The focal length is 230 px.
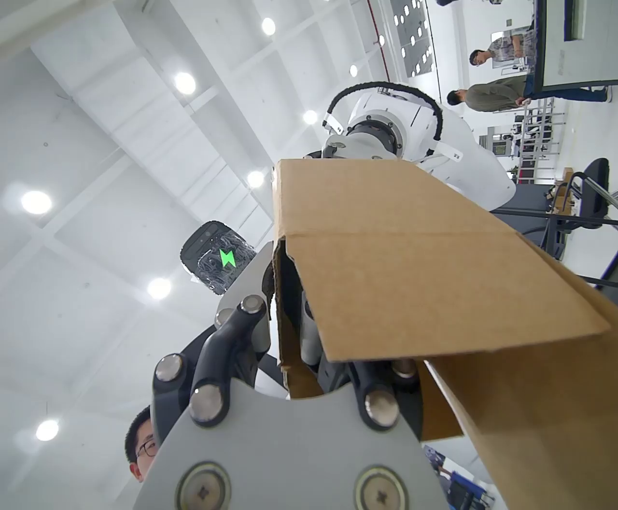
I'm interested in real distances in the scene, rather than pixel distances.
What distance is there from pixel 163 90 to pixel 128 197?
1.921 m

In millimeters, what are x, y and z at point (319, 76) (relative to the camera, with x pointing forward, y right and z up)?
(4667, 398, 3538)

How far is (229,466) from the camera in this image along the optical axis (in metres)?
0.048

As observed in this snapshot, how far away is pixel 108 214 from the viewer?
3733 millimetres

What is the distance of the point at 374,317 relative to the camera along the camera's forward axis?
6.9 centimetres

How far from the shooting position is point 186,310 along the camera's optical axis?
4.346 m

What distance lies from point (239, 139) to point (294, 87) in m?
1.515

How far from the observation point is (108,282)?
152.70 inches

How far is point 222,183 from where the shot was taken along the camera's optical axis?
4360mm

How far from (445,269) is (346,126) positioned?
9.95 inches

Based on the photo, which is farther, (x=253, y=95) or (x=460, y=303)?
(x=253, y=95)

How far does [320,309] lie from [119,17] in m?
5.736

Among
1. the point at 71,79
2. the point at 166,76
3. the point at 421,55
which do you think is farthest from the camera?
the point at 421,55

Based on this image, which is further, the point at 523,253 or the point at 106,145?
the point at 106,145

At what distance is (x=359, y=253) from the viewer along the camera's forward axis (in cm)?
8.6

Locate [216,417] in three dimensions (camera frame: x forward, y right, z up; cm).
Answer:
(5.5, -2.0, -4.1)

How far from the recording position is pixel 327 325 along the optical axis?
69 mm

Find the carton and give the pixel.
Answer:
[395,251]
